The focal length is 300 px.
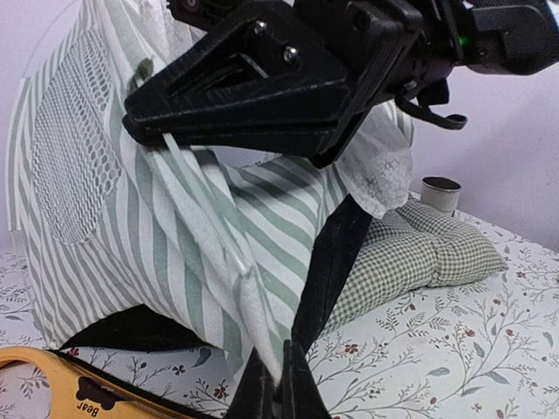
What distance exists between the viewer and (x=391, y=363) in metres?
0.25

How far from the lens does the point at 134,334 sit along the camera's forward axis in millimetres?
259

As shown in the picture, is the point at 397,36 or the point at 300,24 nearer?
the point at 397,36

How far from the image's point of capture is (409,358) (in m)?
0.25

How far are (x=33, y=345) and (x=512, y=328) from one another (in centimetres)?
56.4

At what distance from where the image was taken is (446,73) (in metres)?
0.15

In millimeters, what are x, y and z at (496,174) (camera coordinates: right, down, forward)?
(446, -64, 490)

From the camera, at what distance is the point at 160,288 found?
12.7cm

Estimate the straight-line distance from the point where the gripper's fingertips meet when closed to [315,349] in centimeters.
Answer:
20.5

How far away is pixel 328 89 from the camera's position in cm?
9.1

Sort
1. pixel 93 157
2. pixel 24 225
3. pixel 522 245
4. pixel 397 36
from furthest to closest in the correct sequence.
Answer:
pixel 522 245
pixel 24 225
pixel 93 157
pixel 397 36

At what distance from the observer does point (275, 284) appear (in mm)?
118

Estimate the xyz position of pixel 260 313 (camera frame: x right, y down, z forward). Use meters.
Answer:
(-0.005, 0.032, 0.084)

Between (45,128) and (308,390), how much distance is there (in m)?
0.29

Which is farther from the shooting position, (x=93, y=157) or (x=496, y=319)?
(x=496, y=319)

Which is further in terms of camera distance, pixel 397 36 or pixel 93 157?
pixel 93 157

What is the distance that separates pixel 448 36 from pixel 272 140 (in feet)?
0.44

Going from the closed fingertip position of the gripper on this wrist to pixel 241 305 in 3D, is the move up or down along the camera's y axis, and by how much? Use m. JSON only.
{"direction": "up", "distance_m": 0.021}

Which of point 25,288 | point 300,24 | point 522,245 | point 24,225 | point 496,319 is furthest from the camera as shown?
point 522,245

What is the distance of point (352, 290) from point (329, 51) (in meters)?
0.26

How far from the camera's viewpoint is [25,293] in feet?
1.04

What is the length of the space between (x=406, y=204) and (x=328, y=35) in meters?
0.41

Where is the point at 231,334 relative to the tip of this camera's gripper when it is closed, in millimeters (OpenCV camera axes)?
(-17, -3, 11)

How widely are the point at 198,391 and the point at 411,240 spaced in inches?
11.29

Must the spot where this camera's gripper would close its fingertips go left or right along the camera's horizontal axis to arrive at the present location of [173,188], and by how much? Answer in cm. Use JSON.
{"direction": "left", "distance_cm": 3.4}

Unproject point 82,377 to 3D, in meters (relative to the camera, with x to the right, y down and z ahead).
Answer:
(-0.162, 0.144, 0.183)

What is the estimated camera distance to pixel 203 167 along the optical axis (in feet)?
0.34
